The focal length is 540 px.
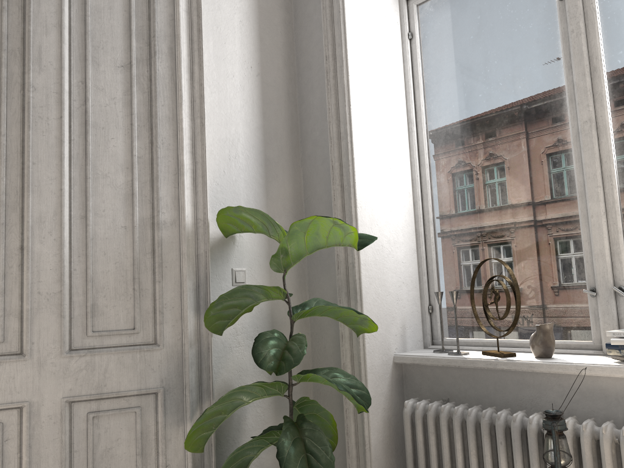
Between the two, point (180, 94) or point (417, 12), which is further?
point (417, 12)

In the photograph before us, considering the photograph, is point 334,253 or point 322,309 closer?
point 322,309

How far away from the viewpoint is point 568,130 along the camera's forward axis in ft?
7.73

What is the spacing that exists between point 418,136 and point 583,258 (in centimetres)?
105

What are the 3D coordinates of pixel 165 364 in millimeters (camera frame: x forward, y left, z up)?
(2218, 602, -515)

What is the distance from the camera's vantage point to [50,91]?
2189 mm

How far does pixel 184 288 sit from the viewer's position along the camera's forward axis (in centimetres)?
227

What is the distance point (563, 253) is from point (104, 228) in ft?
6.42

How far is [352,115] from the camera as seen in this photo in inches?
102

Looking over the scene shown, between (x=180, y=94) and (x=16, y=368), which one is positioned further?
(x=180, y=94)

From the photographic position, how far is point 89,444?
209 centimetres

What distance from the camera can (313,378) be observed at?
2.10 meters

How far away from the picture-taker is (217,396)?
7.64ft

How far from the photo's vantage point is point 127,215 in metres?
2.26

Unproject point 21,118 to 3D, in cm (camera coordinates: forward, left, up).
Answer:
(215, 116, 48)

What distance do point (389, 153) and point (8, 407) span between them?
6.60 ft

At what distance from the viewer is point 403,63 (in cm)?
296

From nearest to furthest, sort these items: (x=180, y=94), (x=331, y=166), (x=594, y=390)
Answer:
1. (x=594, y=390)
2. (x=180, y=94)
3. (x=331, y=166)

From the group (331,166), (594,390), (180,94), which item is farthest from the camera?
(331,166)

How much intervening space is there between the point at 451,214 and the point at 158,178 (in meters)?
1.45

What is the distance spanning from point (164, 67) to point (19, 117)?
62cm

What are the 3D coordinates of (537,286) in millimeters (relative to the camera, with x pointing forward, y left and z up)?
(2430, -1012, -216)

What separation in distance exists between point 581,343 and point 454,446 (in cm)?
69
